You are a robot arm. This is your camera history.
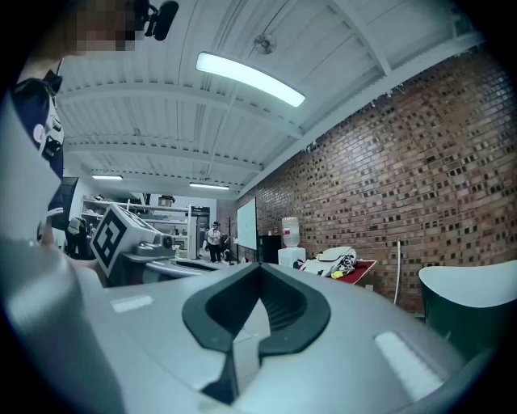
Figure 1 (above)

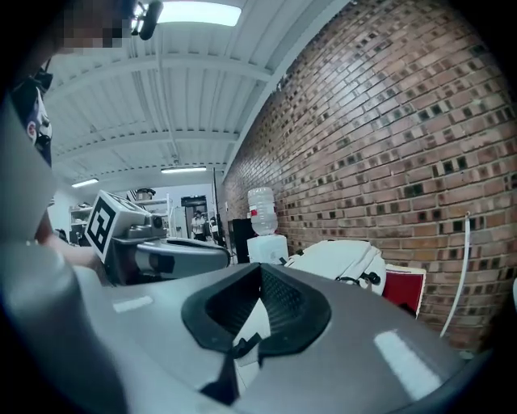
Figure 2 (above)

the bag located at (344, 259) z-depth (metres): 0.32
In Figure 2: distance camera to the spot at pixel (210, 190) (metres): 4.16
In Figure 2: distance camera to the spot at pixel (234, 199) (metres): 2.96
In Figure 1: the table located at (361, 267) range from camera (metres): 0.75
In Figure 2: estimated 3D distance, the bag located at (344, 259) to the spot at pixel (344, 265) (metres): 0.03
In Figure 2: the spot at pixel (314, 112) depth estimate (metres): 0.74
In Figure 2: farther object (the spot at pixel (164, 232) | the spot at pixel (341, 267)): spot at pixel (341, 267)
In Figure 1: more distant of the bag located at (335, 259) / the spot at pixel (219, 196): spot at pixel (219, 196)
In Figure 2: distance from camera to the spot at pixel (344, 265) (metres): 0.29
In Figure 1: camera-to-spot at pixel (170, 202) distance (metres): 3.31
